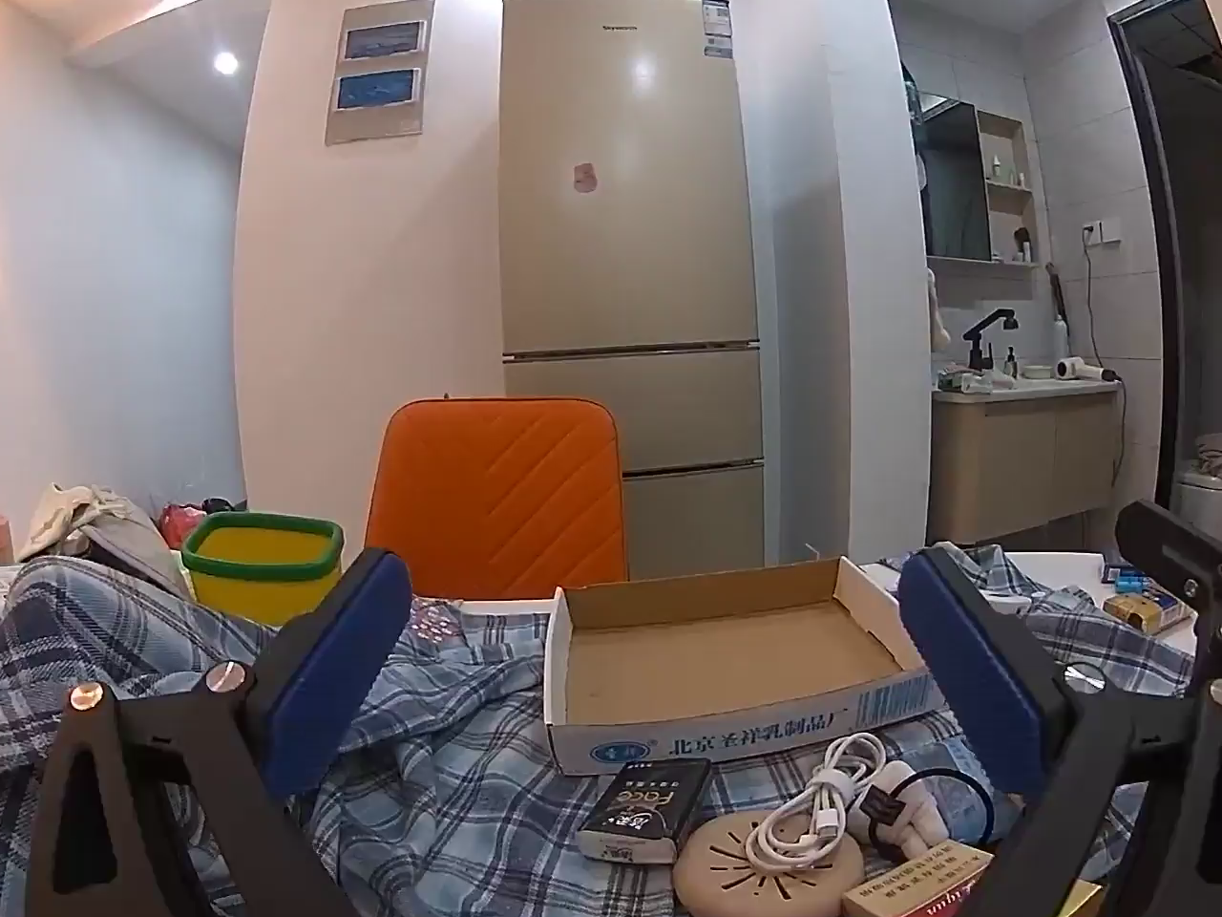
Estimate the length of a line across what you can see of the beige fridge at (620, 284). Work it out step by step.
Actual span: about 51.1 cm
Opposite edges: (503, 290), (753, 278)
Span in pixels = sqrt((753 - 503)^2 + (290 - 278)^2) = 250 px
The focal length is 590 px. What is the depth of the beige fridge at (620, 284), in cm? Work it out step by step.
Depth = focal length * actual span / span in pixels = 590 * 51.1 / 250 = 120.6 cm
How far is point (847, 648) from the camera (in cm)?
39.0
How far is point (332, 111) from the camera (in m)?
1.488
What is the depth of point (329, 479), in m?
1.550
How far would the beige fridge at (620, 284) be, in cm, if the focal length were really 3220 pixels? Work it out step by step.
Depth = focal length * actual span / span in pixels = 3220 * 51.1 / 250 = 658.2 cm
